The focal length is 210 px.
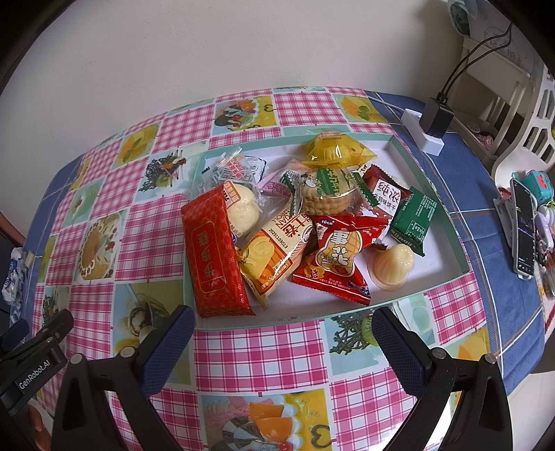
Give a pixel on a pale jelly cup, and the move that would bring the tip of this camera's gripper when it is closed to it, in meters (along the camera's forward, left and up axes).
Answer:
[394, 267], offset (0.045, -0.102, 0.015)

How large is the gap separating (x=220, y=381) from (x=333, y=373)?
10.4cm

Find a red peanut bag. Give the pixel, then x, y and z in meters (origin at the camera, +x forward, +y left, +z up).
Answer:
[333, 257], at (0.163, -0.041, -0.010)

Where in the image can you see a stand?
(505,221)

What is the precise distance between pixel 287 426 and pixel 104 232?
0.359 meters

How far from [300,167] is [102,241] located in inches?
12.20

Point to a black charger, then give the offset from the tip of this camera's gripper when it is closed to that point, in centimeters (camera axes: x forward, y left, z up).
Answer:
(432, 121), offset (12.0, -25.5, 24.4)

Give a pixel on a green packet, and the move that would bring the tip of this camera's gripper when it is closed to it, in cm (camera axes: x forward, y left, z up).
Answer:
[413,215], offset (7.0, -14.3, 6.8)

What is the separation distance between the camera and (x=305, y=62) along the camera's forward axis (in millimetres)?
342

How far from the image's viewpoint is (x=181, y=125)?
1.159ft

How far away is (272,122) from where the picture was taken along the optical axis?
13.18 inches

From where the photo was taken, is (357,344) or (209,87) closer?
(357,344)

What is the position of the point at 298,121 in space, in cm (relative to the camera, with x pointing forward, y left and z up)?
(33.4, -3.1, 21.8)

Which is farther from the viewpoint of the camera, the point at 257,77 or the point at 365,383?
the point at 257,77

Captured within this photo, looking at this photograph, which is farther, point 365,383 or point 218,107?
point 218,107

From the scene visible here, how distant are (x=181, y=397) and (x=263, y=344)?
0.104m

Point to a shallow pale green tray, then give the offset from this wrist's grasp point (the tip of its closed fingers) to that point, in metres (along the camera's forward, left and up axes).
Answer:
(447, 222), offset (0.067, -0.197, 0.062)

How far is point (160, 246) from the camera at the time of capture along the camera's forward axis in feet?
0.770

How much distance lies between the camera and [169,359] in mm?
75

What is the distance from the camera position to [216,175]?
0.670ft

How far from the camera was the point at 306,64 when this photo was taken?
1.140 feet

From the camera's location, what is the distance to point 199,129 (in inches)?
13.41

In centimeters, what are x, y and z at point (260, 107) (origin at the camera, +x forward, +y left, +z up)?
(35.4, 4.0, 26.6)
